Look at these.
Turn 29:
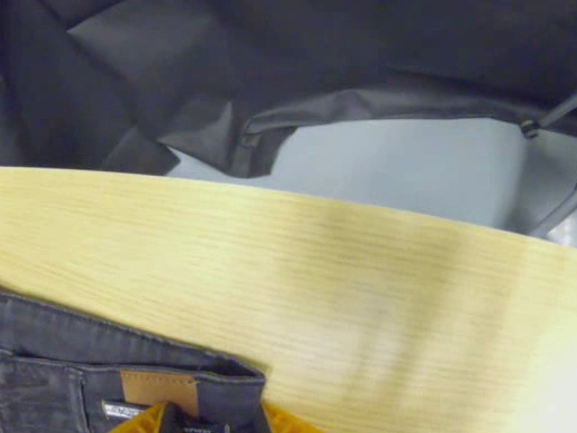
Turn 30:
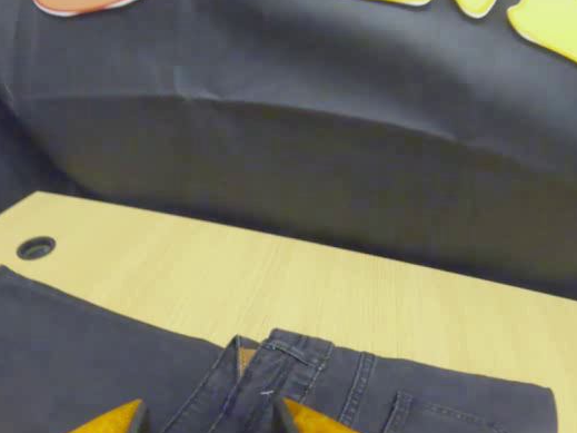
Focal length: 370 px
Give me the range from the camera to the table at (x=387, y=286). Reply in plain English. The camera is 430 mm from the table at (x=387, y=286).
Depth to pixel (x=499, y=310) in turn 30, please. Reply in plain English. 418 mm, roughly.
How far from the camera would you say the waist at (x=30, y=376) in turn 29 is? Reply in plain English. Estimated at 122 mm.
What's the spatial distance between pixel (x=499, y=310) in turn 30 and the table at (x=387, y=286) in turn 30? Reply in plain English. Estimated: 178 mm.
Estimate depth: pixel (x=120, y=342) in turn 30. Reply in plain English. It's 272 mm away.
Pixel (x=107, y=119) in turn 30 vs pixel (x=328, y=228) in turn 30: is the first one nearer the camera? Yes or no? Yes.
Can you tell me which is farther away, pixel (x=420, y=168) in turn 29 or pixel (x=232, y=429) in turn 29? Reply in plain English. The farther one is pixel (x=420, y=168) in turn 29.
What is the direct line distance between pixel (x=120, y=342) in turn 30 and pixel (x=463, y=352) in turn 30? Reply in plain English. About 358 mm, straight-line.
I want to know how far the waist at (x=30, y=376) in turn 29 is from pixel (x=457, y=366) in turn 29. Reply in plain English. They're about 198 mm apart.
